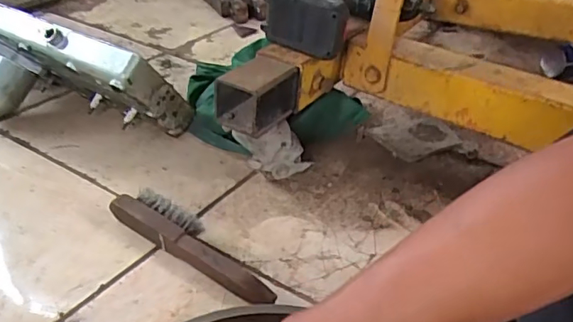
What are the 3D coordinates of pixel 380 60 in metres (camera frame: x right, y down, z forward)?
(0.135, -0.144, 0.774)

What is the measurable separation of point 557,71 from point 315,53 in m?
0.66

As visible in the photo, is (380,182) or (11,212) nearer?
(11,212)

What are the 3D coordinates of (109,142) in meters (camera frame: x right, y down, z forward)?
(-0.266, -0.028, 0.792)

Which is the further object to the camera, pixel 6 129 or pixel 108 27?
pixel 108 27

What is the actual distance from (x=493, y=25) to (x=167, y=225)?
30.90 inches

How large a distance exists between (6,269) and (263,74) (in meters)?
0.37

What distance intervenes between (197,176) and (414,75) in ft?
1.06

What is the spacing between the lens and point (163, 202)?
634 millimetres

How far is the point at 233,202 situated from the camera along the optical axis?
2.321 feet

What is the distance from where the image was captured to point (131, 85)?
68.3 cm

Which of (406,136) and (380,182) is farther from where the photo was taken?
(406,136)

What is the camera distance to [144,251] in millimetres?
614

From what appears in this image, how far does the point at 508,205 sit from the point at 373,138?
21.13 inches

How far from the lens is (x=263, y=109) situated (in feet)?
2.17

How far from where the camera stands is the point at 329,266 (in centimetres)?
62.1

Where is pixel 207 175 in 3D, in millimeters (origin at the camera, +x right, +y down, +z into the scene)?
(-111, 20, 748)

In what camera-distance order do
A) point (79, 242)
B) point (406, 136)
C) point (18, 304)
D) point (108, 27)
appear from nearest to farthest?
point (18, 304)
point (79, 242)
point (406, 136)
point (108, 27)

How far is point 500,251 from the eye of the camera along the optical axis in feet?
1.08

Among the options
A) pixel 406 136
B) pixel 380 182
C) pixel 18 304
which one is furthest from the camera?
pixel 406 136

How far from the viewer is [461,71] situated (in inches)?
27.88

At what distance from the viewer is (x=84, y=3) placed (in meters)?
1.28

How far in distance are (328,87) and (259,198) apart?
18.1 centimetres
